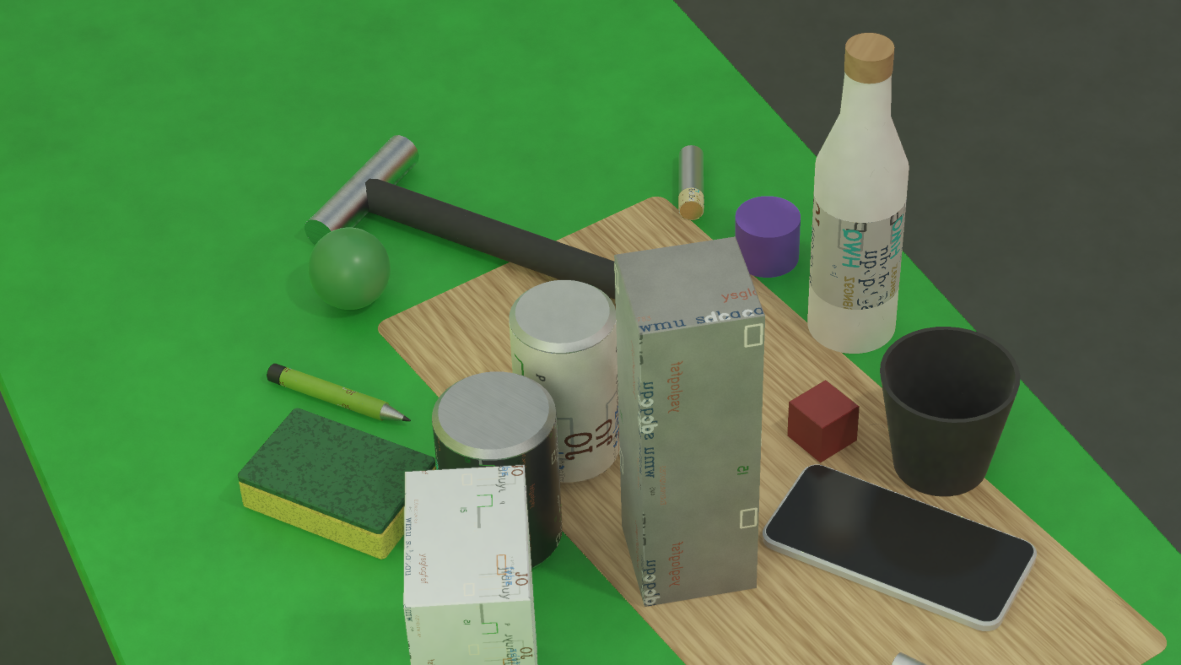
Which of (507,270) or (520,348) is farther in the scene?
(507,270)

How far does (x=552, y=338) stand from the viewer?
1.384 meters

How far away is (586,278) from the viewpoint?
1.582 metres

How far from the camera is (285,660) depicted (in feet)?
4.474

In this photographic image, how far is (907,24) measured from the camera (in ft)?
9.784

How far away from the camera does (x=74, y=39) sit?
6.043ft

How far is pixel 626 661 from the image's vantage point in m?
1.356

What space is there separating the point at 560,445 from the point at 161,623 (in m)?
0.268

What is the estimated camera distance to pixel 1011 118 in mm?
2828

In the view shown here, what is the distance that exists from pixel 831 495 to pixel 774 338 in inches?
6.19

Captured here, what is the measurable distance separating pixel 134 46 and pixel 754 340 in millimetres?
773

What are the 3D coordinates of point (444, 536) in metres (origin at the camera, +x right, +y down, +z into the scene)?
(-0.078, 0.109, 1.221)

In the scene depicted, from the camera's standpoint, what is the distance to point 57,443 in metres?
1.504

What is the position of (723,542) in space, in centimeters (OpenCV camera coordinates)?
(7.9, 12.5, 135.9)

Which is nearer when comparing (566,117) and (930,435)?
(930,435)

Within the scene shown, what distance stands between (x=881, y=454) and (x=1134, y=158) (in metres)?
1.402

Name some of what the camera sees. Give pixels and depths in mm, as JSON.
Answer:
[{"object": "box", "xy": [689, 418], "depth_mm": 1283}, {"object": "hammer", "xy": [450, 221], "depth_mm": 1624}]

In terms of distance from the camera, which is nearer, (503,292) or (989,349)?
(989,349)
